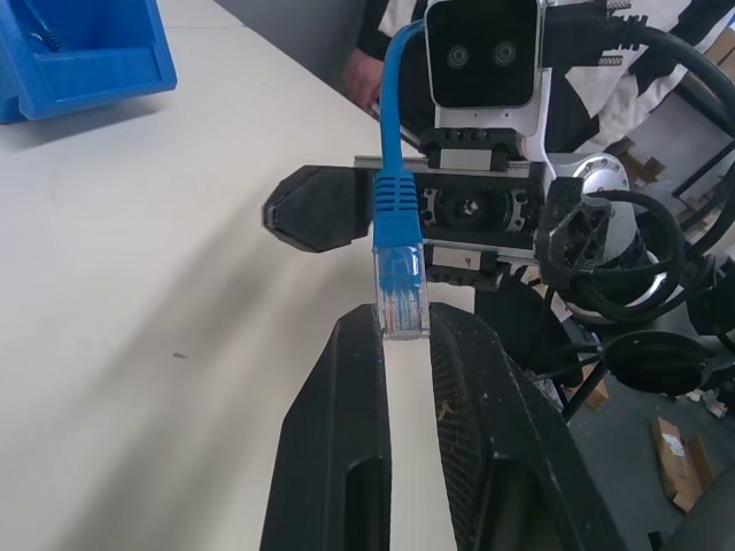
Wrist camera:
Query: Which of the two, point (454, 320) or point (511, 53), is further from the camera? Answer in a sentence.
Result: It's point (511, 53).
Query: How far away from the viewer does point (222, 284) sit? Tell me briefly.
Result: Approximately 265 millimeters.
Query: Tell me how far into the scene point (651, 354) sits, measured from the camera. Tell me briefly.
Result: Looks like 298 millimeters.
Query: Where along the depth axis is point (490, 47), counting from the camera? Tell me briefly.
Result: Looks like 166 millimeters.
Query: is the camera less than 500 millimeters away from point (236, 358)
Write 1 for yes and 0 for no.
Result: 1
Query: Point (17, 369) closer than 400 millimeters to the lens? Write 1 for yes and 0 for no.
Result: 1
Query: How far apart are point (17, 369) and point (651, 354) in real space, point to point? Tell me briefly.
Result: Around 348 millimeters.
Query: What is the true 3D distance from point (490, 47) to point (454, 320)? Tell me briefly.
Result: Somewhere around 126 millimeters.
